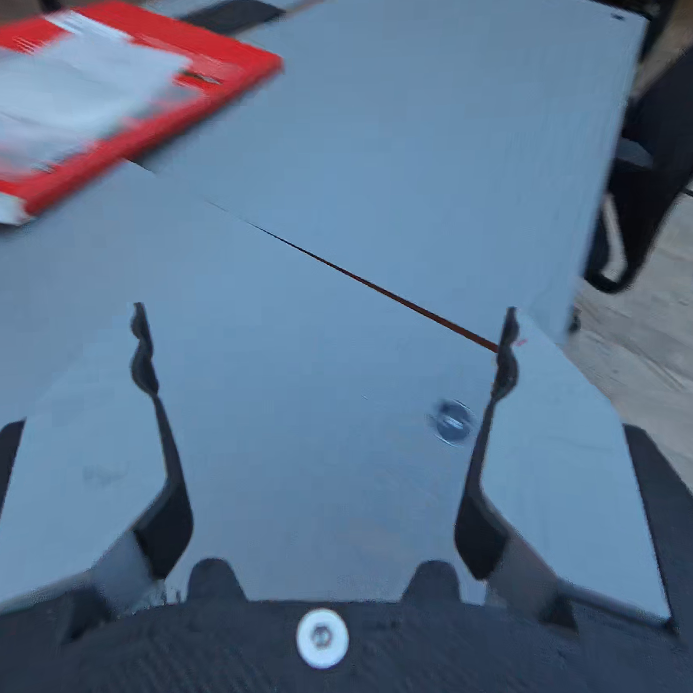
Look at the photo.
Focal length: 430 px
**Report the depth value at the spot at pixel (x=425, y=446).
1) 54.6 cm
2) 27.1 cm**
2) 27.1 cm

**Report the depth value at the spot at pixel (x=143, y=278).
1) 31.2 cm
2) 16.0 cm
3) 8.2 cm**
1) 31.2 cm

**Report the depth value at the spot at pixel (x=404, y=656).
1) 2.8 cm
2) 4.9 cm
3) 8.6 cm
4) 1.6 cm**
2) 4.9 cm

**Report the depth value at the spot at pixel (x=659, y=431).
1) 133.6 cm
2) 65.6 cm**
1) 133.6 cm

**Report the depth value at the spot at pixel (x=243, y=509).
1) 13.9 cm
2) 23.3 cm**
2) 23.3 cm

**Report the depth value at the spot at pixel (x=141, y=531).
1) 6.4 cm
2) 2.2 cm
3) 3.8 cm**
1) 6.4 cm

